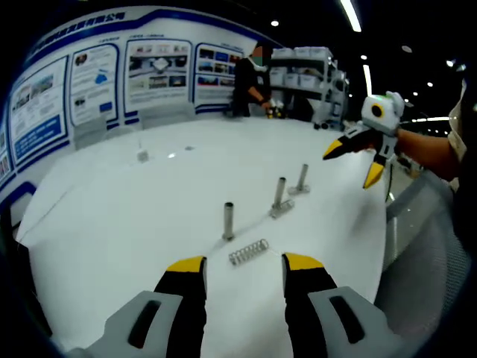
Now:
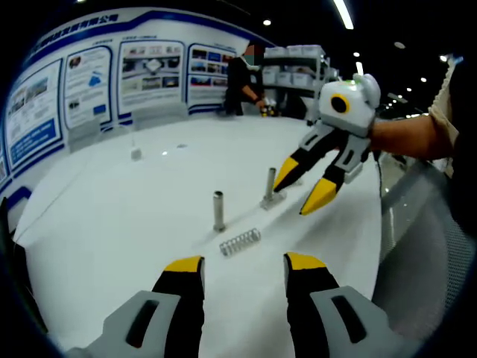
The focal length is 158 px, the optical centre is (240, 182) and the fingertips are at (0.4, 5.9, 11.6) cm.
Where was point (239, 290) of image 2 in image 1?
[246, 299]
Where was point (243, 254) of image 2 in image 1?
[251, 264]
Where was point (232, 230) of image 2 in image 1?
[240, 239]
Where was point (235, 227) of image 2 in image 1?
[243, 237]
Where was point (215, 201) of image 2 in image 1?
[225, 211]
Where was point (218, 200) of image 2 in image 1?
[229, 210]
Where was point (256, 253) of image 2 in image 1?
[264, 262]
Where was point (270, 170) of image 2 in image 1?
[279, 179]
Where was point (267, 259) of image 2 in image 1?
[274, 267]
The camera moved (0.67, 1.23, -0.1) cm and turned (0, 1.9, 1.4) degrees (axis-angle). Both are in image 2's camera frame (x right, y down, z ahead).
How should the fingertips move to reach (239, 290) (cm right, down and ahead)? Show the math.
Same point in image 1: (246, 299)
Lens distortion: too large to triangulate
Depth ≈ 13.2 cm
Right of the camera ≈ -0.1 cm
Down from the camera ≈ 10.8 cm
From the fingertips = (right, down, depth) - fingertips = (-0.1, 10.8, 13.2) - (0.4, 5.9, 11.6) = (-0.5, 4.9, 1.6) cm
Between the fingers? no
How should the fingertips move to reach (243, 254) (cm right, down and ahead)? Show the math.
Same point in image 1: (251, 264)
Lens distortion: too large to triangulate
Depth ≈ 17.2 cm
Right of the camera ≈ 0.3 cm
Down from the camera ≈ 8.5 cm
From the fingertips = (right, down, depth) - fingertips = (0.3, 8.5, 17.2) - (0.4, 5.9, 11.6) = (-0.1, 2.6, 5.6) cm
Between the fingers? no
